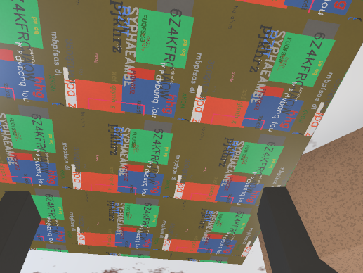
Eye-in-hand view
Depth check: is the box at (141,79) in front of the spot at (362,107) from the camera's point of view?

yes

Depth estimate for the spot at (147,138), please. Reply in plain English.

The spot at (147,138) appears at a camera distance of 154 mm.

What's the depth of the spot at (234,53) in this frame? Reply in plain English.

The estimated depth of the spot at (234,53) from the camera is 125 mm.

What's the depth of the spot at (244,77) in this frame? Reply in plain English.

The depth at the spot at (244,77) is 132 mm.

From this vantage point, how far off is the spot at (85,226)? Reply in plain English.

The distance from the camera to the spot at (85,226) is 201 mm.

I'd like the distance from the camera to the spot at (225,27). Reply in plain English.

Seen from the camera, the spot at (225,27) lies at a depth of 118 mm.

Say the depth of the spot at (354,260). Reply in plain English.

The distance from the camera to the spot at (354,260) is 203 mm.

